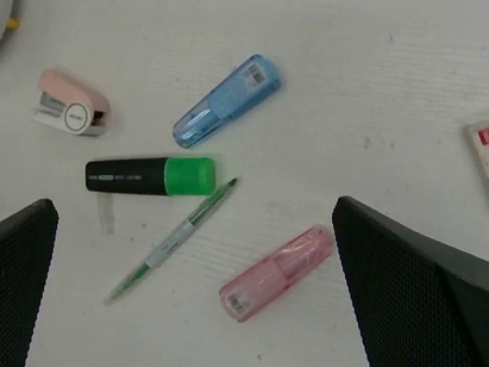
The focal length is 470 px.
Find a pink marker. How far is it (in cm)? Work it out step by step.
Pixel: (277, 273)
Edges: (268, 256), (289, 288)
Span in the image = sqrt((289 - 268)^2 + (288 - 256)^2) = 38 px
Real span: about 2.4 cm
Distance = focal length * real span / span in the image = 470 * 2.4 / 38 = 29.7 cm
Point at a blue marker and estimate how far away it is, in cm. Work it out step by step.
Pixel: (226, 100)
Edges: (179, 144), (274, 64)
Span in the image = sqrt((274 - 179)^2 + (144 - 64)^2) = 124 px
Real span: about 8.5 cm
Distance = focal length * real span / span in the image = 470 * 8.5 / 124 = 32.2 cm
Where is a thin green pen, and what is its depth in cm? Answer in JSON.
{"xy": [174, 240], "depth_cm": 33.6}
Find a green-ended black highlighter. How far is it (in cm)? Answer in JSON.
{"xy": [152, 175], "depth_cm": 33.2}
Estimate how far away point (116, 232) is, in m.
0.36
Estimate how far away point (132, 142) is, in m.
0.36
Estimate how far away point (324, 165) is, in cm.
30.1
